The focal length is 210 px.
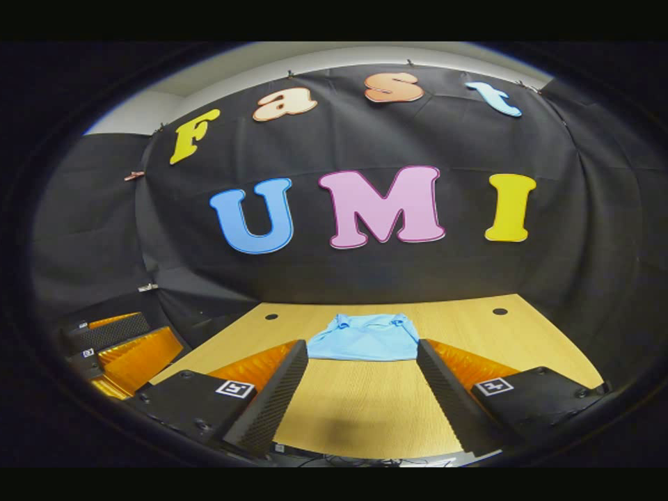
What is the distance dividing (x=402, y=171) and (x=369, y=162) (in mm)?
106

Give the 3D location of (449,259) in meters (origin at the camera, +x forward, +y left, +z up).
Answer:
(0.661, -0.402, -0.028)

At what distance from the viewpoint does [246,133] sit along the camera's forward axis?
0.61m

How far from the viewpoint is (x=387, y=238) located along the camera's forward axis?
0.68 meters

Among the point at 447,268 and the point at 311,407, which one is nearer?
the point at 311,407

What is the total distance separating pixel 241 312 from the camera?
894 millimetres

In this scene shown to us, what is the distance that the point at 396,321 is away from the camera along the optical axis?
26.36 inches

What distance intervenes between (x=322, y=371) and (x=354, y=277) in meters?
0.41

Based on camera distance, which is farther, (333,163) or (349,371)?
(333,163)

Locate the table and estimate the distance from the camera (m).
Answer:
[371,410], 0.302 m

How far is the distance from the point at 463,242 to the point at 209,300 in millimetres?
1087

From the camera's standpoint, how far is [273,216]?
0.73m

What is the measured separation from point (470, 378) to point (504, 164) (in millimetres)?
754

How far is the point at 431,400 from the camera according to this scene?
0.29 metres

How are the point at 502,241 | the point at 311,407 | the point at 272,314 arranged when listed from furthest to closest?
the point at 272,314
the point at 502,241
the point at 311,407

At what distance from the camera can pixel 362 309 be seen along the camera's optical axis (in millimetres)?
800

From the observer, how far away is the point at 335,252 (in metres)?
0.74

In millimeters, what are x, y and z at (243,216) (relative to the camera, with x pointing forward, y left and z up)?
(735, 345, 153)
